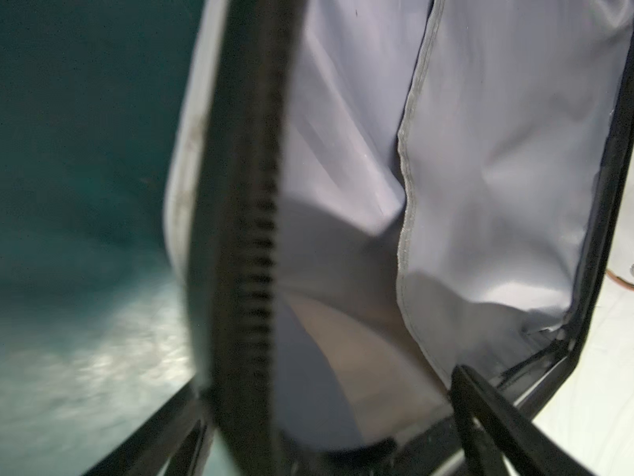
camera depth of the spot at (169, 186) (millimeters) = 124
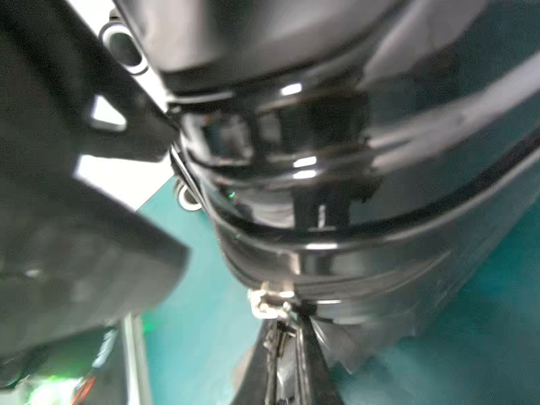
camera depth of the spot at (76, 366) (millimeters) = 281
